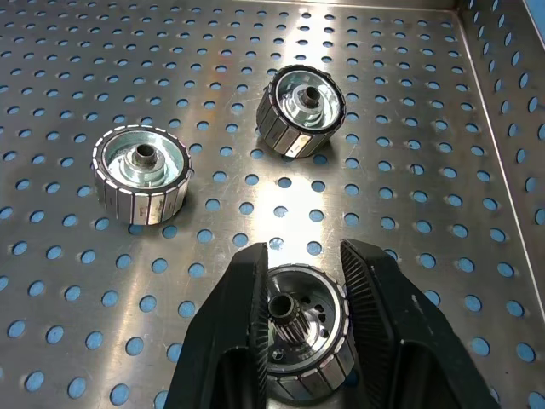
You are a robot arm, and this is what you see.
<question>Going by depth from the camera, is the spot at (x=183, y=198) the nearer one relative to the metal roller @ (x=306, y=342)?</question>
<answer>No.</answer>
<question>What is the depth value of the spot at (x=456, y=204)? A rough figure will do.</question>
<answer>Close to 6 inches.</answer>
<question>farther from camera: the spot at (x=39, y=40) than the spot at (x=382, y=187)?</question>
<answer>Yes.</answer>
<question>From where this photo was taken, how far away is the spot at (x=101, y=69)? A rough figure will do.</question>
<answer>Somewhere near 8 inches.</answer>
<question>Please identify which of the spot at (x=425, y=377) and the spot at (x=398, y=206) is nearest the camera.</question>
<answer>That would be the spot at (x=425, y=377).</answer>
